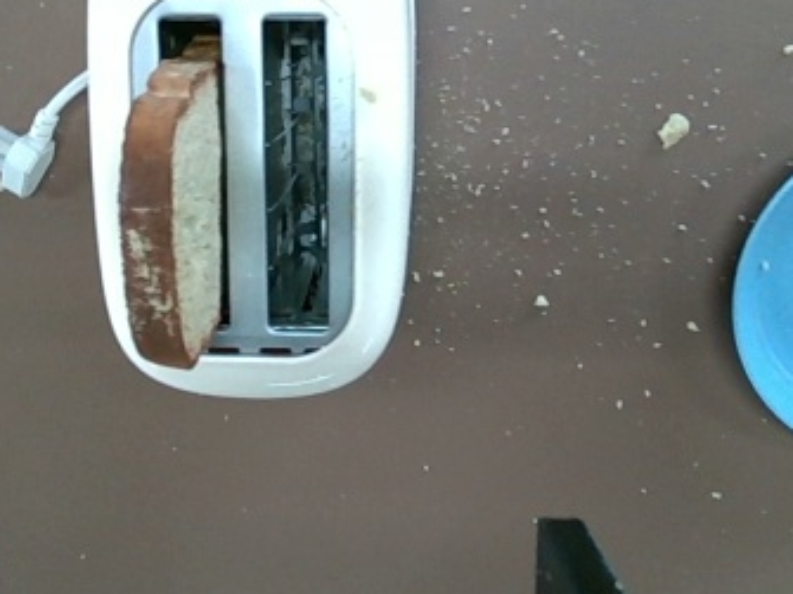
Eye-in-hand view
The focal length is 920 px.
(1) how much to nudge the hand left or right for the slice at (x=173, y=157)
Report lengths in cm. Just the number. Count right as positive.
Solution: -4.1
(2) What is the projected distance from the fingertips to the slice at (x=173, y=157) along the approach direction, in cm? Just the number.
Solution: 14.7
